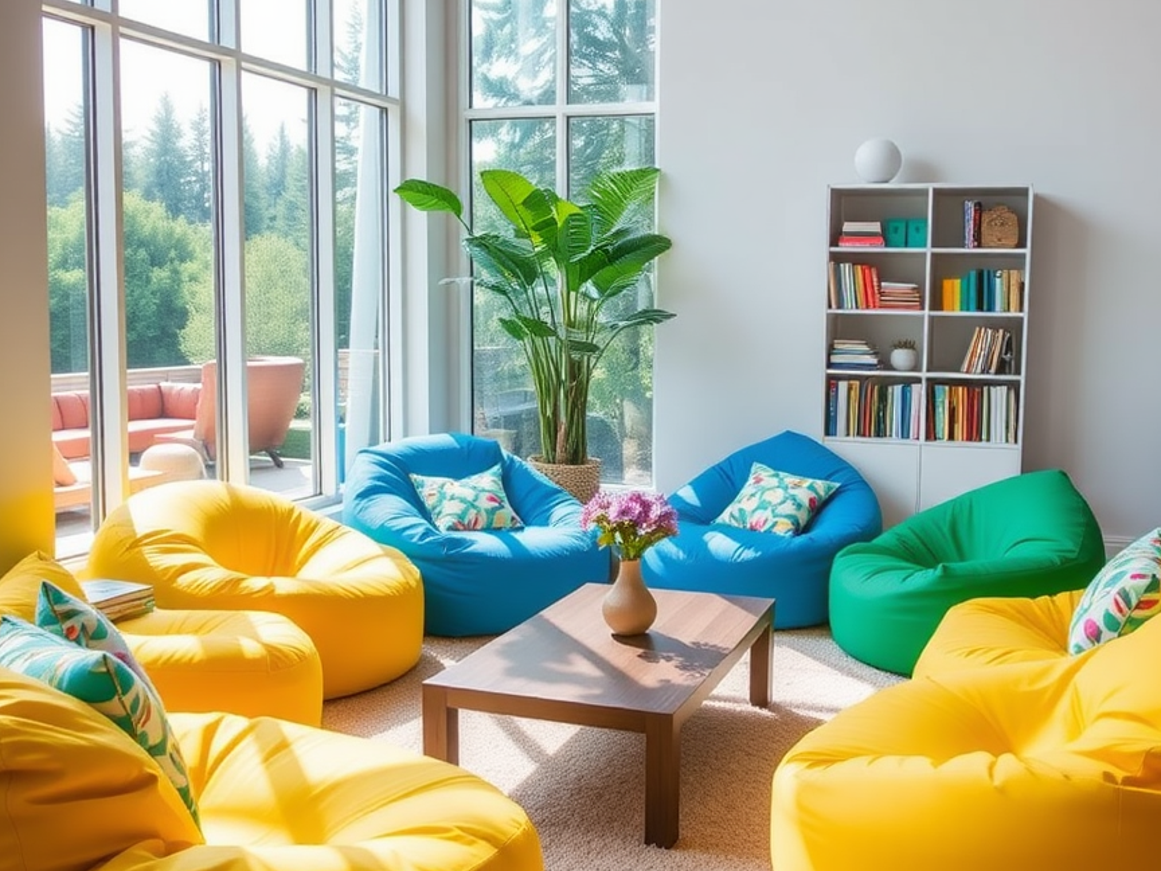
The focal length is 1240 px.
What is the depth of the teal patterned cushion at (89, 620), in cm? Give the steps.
Endpoints: (35, 608), (133, 654)
Physical size ~ 20.6 cm
Apparent size = sqrt((133 - 35)**2 + (654 - 608)**2) = 108 px
Distance = focal length * physical size / apparent size = 1240 * 20.6 / 108 = 236.5 cm
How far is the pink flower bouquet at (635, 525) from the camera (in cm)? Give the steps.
Endpoints: (580, 522), (677, 522)
Physical size ~ 28.2 cm
Apparent size = 677 - 580 = 97 px
Distance = focal length * physical size / apparent size = 1240 * 28.2 / 97 = 360.5 cm
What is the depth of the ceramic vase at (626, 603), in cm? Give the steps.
Endpoints: (629, 559), (629, 638)
Physical size ~ 23.4 cm
Apparent size = 638 - 559 = 79 px
Distance = focal length * physical size / apparent size = 1240 * 23.4 / 79 = 367.3 cm
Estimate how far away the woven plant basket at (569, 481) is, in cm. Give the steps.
Endpoints: (527, 459), (598, 461)
Physical size ~ 35.5 cm
Apparent size = sqrt((598 - 527)**2 + (461 - 459)**2) = 71 px
Distance = focal length * physical size / apparent size = 1240 * 35.5 / 71 = 620.0 cm
